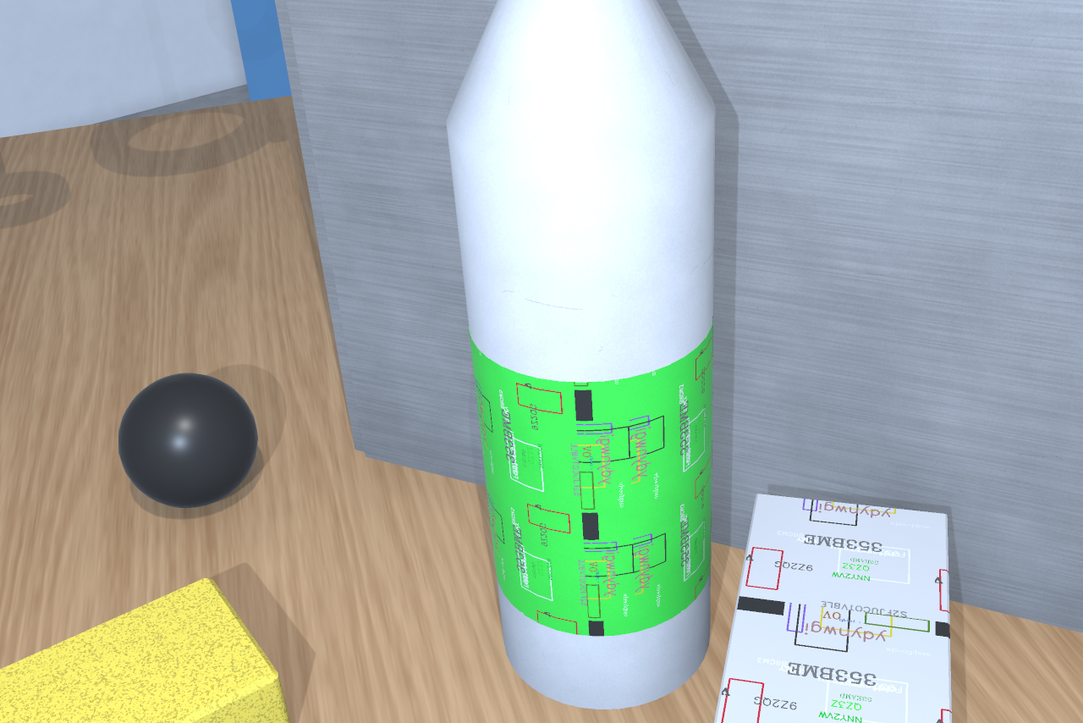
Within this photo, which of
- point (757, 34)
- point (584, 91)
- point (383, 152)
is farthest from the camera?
point (383, 152)

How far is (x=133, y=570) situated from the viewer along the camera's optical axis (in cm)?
58.0

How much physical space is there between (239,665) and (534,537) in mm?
125

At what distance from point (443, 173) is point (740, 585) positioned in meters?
0.215

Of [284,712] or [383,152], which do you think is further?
[383,152]

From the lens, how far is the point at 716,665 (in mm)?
505

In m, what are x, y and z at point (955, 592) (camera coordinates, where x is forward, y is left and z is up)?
(0.524, -0.177, -0.098)

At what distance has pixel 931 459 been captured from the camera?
0.496 meters

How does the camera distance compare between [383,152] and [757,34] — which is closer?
[757,34]

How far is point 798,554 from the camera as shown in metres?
0.458

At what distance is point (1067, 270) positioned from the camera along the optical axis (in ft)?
1.419

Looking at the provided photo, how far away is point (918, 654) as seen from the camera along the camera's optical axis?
412mm

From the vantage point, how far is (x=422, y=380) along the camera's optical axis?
1.963 feet

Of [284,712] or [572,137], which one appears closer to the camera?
[572,137]

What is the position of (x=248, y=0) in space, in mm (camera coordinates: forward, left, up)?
(3302, 788, 970)

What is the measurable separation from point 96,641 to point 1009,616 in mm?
375

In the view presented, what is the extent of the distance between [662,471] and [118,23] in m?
3.525

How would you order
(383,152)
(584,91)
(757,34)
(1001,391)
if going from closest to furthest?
(584,91)
(757,34)
(1001,391)
(383,152)

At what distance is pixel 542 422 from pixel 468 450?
19.4 cm

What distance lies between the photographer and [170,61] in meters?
3.693

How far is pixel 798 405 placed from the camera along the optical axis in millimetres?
511

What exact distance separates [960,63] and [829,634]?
19.8 cm

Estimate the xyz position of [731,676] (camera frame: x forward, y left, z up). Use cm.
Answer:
(40.9, -6.3, -10.5)
